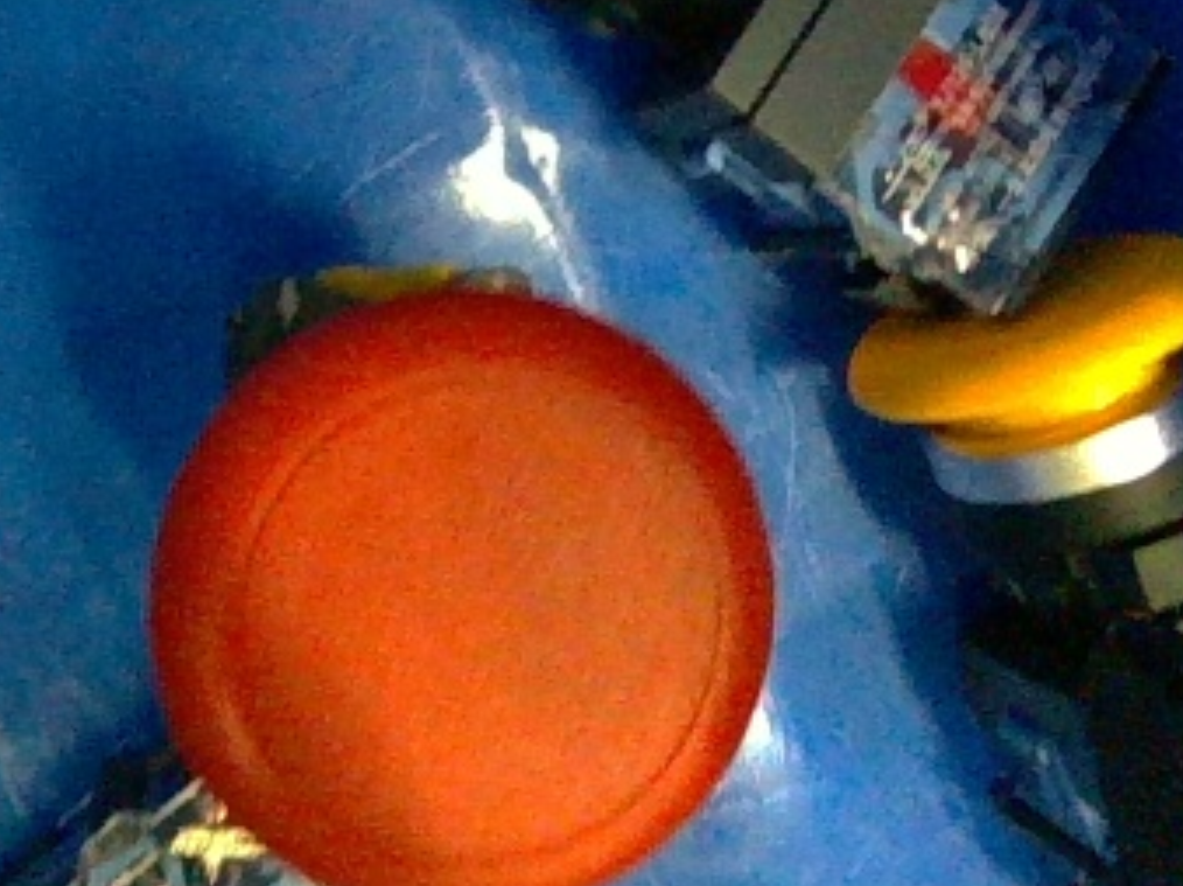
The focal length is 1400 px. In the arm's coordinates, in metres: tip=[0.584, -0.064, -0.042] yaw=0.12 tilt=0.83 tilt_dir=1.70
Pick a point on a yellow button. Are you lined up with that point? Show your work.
Yellow button: at (1044, 334)
Where the gripper would land if lowered vertically: (516, 608)
Error right in the image ≈ 0.053 m
Error up in the image ≈ 0.029 m
Image right, in the arm's axes = (cos(yaw), sin(yaw)) = (cos(0.12), sin(0.12)) = (0.993, 0.120)
Image up, in the arm's axes = (-sin(yaw), cos(yaw)) = (-0.120, 0.993)
Move = error right × image right + error up × image up = 0.053 × (0.993, 0.120) + 0.029 × (-0.120, 0.993) = (0.049, 0.035) m
Goal = tip + move = (0.584, -0.064) + (0.049, 0.035) = (0.633, -0.029) m
Distance to move = √(0.049² + 0.035²) = 0.060 m
Lined up (within 0.02 m)? 0.060 ≥ 0.02, so no
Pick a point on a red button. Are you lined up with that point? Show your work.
Red button: at (463, 593)
Where the gripper would land if lowered vertically: (516, 608)
Error right in the image ≈ -0.005 m
Error up in the image ≈ -0.001 m
Image right, in the arm's axes = (cos(yaw), sin(yaw)) = (cos(0.12), sin(0.12)) = (0.993, 0.120)
Image up, in the arm's axes = (-sin(yaw), cos(yaw)) = (-0.120, 0.993)
Move = error right × image right + error up × image up = -0.005 × (0.993, 0.120) + (-0.001) × (-0.120, 0.993) = (-0.005, -0.002) m
Goal = tip + move = (0.584, -0.064) + (-0.005, -0.002) = (0.579, -0.066) m
Distance to move = √((-0.005)² + (-0.002)²) = 0.005 m
Lined up (within 0.02 m)? 0.005 < 0.02, so yes
